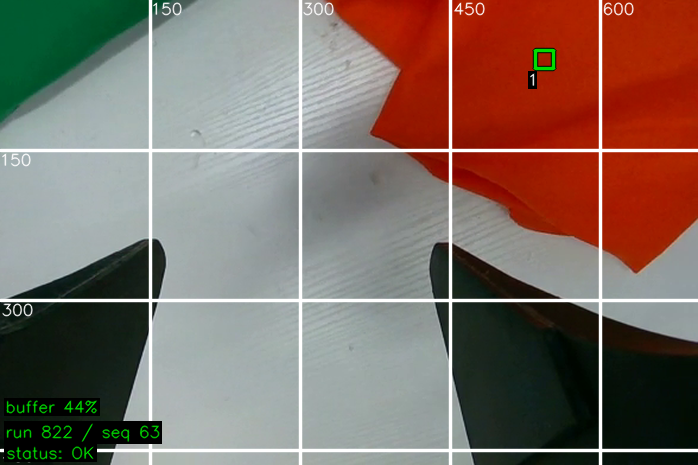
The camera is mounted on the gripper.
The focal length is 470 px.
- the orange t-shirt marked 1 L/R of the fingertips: right
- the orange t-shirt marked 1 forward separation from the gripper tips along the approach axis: 9.4 cm
